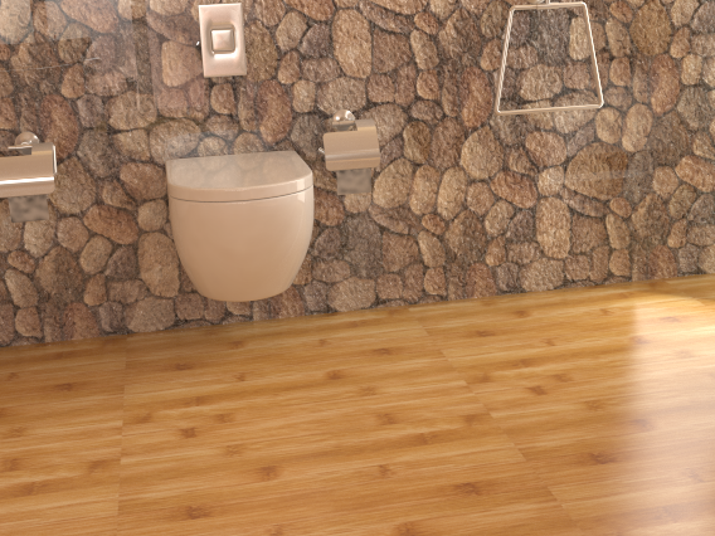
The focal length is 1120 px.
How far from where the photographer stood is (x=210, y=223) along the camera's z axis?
2.72 meters

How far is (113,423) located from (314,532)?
2.45 ft

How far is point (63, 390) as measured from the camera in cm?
287

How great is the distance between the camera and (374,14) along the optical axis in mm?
3139

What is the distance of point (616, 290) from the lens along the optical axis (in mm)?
3457

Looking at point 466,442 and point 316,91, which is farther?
point 316,91

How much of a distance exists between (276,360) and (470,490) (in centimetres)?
91

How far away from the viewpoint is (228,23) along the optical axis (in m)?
3.06

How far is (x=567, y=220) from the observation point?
3.41m

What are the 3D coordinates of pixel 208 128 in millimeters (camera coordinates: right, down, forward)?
(-420, -393, 3137)

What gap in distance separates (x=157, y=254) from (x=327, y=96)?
0.66 m

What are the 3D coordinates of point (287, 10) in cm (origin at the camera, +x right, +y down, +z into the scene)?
(-20, -72, 309)

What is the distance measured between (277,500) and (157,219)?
119cm

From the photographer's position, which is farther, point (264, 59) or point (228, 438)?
point (264, 59)

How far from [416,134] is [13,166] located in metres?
1.13

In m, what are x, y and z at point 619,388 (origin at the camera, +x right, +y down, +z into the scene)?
(0.63, 0.29, 2.69)

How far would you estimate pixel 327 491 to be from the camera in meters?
2.25

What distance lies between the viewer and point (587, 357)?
2901mm

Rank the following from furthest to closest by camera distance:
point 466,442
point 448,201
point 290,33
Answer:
point 448,201 → point 290,33 → point 466,442

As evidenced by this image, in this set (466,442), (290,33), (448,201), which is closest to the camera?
(466,442)

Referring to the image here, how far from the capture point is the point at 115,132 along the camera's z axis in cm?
309

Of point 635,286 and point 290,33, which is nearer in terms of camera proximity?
point 290,33

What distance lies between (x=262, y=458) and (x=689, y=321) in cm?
137
